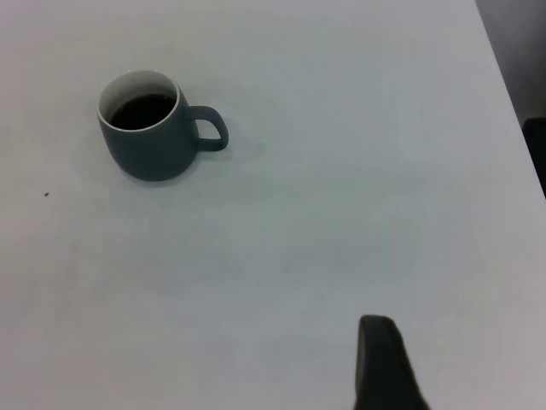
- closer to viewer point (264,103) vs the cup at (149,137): The cup at (149,137).
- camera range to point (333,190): 55.9 centimeters.
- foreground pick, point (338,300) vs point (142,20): Point (338,300).
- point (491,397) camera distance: 45.1 centimeters.
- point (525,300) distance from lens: 49.6 centimeters.
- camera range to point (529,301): 49.5 centimeters.
